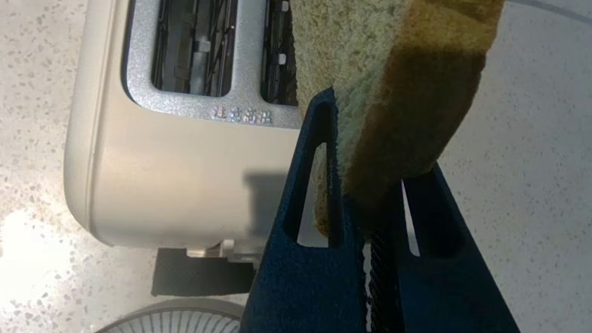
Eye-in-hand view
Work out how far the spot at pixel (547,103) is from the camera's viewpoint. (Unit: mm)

429 millimeters

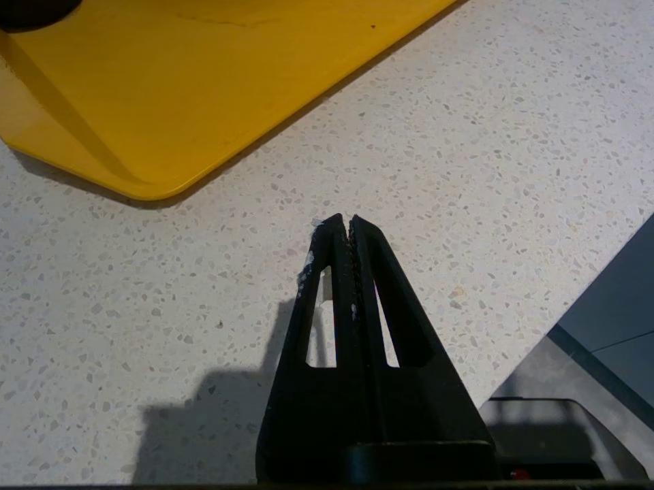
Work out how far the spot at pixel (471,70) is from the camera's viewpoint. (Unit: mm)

285 millimeters

